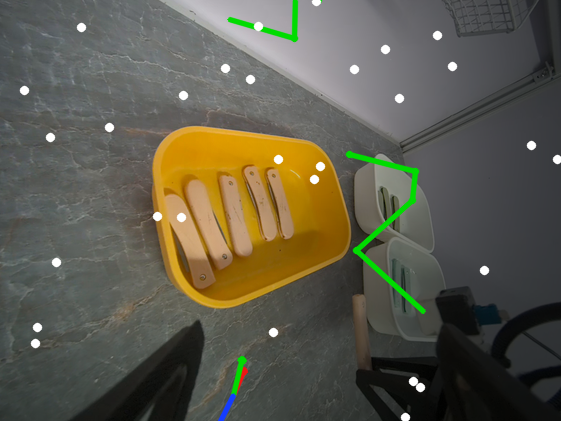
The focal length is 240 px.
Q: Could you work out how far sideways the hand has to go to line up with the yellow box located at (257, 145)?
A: Left by 2.7 in
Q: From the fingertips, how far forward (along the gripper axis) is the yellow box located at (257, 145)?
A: 9.4 in
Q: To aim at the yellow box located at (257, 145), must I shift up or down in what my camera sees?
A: Up
